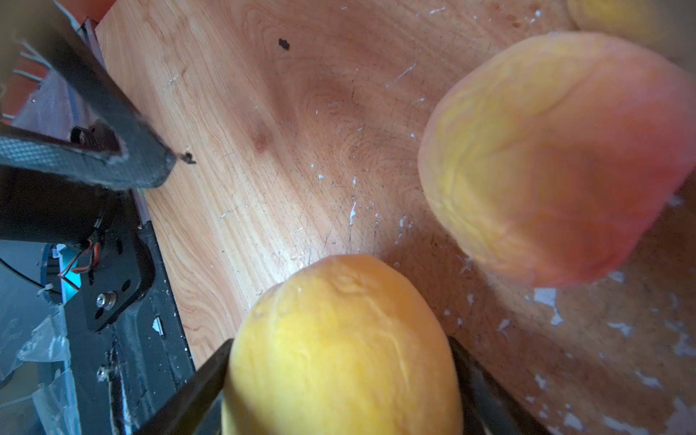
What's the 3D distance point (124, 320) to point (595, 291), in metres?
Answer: 0.296
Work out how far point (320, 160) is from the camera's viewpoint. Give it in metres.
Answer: 0.156
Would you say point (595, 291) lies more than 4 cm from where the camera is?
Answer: yes
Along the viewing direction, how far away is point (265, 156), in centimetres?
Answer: 17.5
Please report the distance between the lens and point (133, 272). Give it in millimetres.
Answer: 190
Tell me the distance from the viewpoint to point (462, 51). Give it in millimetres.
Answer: 137
